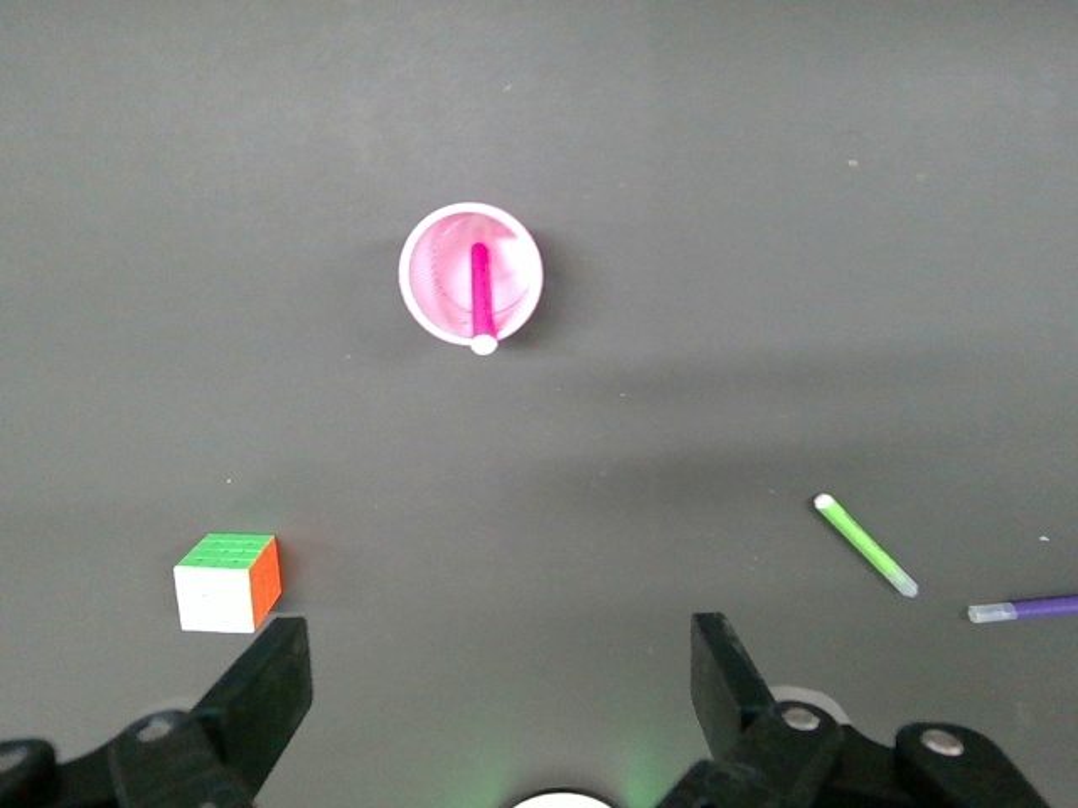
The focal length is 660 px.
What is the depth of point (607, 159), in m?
0.485
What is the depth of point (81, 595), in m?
0.594
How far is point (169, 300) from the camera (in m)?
0.516
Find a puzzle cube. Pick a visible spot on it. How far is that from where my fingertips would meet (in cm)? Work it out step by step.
Where the fingertips would meet: at (503, 657), depth: about 16.4 cm
Puzzle cube: at (228, 579), depth: about 52.3 cm
Ahead = object depth - fingertip depth = 52.3 - 16.4 = 35.9 cm
Right of the fingertips: about -24.4 cm
Down from the fingertips: about 7.4 cm
Straight-line distance = sqrt(ahead^2 + right^2 + down^2) = sqrt(35.9^2 + (-24.4)^2 + 7.4^2) = 44.0 cm
